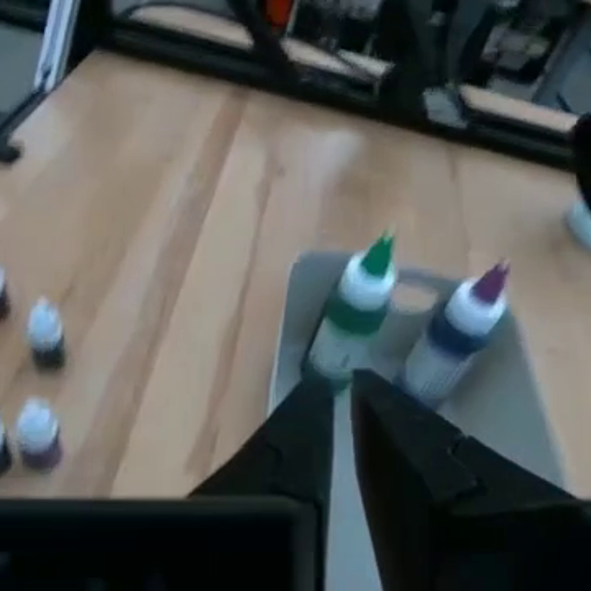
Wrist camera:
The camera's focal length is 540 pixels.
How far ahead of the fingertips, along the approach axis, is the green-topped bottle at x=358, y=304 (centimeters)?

16.7 centimeters forward.

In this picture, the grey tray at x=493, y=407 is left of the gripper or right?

That's right.

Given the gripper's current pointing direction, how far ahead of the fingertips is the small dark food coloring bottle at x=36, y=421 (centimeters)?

The small dark food coloring bottle at x=36, y=421 is 11.6 centimeters ahead.

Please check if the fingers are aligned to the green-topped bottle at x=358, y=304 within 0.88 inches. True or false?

False.

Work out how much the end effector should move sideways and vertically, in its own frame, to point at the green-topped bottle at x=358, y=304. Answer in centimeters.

Aligning the claw with the green-topped bottle at x=358, y=304 in the gripper frame takes 2.5 centimeters right and 4.6 centimeters down.

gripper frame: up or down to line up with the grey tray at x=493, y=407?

In the gripper's frame, pointing straight at the grey tray at x=493, y=407 requires the gripper to move down.

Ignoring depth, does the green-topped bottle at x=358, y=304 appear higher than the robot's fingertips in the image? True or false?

True.

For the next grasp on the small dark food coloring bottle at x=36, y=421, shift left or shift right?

My answer: left.

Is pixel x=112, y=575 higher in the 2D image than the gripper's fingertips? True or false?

False.

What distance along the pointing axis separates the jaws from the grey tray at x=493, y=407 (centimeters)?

About 16.9 centimeters along the axis.

